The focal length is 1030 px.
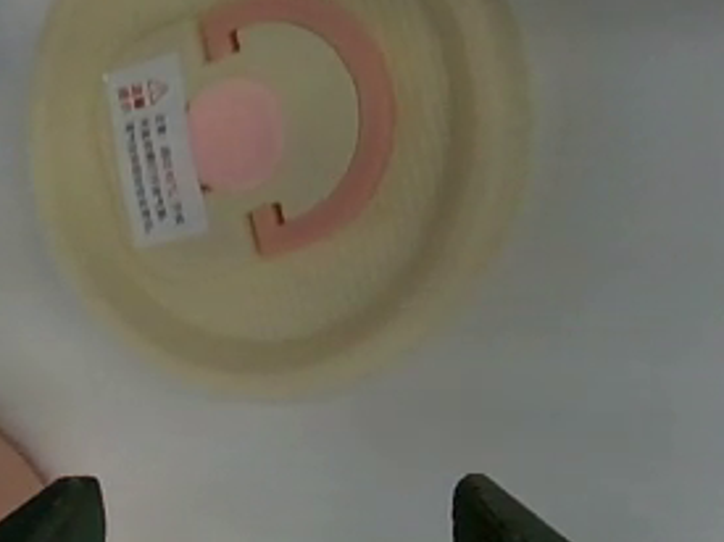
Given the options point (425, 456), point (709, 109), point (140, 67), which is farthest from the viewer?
point (140, 67)

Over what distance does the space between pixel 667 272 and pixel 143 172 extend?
12.5 cm

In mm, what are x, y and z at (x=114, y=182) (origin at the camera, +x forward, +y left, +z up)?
(258, 63, 22)

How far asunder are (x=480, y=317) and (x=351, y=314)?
0.098ft

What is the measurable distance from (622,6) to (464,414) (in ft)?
0.293

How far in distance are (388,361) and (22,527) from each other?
128mm

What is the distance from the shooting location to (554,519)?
223 mm

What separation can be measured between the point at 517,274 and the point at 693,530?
0.209 feet

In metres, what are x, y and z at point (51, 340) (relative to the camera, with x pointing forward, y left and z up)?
(0.268, 0.083, -0.018)

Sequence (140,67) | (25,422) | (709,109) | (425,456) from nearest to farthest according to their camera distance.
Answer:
1. (709,109)
2. (425,456)
3. (140,67)
4. (25,422)

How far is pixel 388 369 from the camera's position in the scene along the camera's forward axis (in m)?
0.234

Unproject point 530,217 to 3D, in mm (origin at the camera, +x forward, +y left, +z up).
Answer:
(222, -35, 11)

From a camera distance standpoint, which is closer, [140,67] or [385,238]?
[385,238]

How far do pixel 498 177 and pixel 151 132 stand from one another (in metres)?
0.087

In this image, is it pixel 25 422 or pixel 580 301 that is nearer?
pixel 580 301

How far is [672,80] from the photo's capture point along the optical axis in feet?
0.690

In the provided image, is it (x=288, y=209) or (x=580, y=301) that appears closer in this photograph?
(x=580, y=301)

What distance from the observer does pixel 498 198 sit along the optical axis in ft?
0.733

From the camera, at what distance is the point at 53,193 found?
0.265 meters

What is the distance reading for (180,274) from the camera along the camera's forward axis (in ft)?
0.829

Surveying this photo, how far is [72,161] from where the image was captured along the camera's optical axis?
262mm

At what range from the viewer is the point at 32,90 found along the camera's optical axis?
266mm

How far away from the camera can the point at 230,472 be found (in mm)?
251
